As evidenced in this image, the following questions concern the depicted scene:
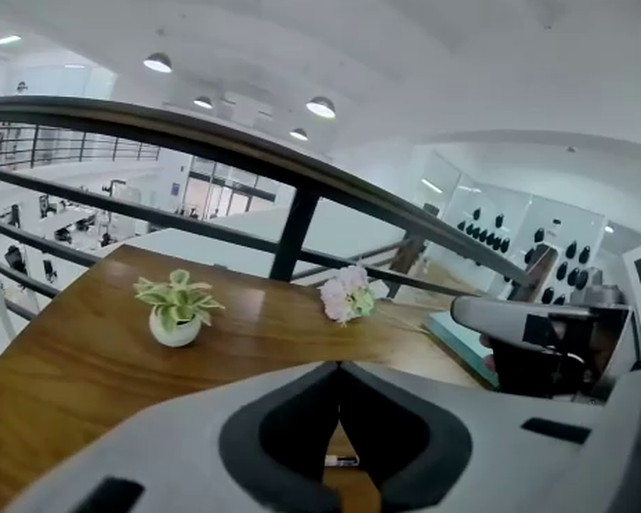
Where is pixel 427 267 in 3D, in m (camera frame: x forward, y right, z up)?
(3.680, 2.040, -0.210)

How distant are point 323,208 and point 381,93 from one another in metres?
2.949

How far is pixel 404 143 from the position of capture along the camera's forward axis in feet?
10.256

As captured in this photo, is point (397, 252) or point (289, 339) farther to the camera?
point (397, 252)

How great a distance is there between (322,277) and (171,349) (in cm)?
212.5

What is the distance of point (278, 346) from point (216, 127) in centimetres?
44.1

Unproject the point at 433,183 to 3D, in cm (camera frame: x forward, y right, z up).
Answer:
(342.0, 206.1, 136.6)

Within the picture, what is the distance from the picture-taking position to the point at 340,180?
48.1 centimetres

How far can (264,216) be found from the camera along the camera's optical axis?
1934 mm

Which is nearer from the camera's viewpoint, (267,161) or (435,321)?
(267,161)

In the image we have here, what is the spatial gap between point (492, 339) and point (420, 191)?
12.752 feet

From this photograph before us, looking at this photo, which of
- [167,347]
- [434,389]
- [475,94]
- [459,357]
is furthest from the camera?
[475,94]

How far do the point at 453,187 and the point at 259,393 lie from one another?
4602 mm

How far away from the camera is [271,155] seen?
42.5 cm

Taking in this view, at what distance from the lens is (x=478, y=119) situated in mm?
1586

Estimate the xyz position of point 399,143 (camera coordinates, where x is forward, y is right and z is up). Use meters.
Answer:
(3.215, 1.357, 1.984)

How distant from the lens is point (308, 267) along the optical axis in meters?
2.236

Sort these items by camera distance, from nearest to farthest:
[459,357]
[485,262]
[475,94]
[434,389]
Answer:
[434,389] < [459,357] < [485,262] < [475,94]

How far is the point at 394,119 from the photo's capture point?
2.988 meters

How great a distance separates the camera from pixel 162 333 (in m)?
0.204

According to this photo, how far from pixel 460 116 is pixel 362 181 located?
7.950 ft

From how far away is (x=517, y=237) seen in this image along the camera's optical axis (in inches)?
100.72
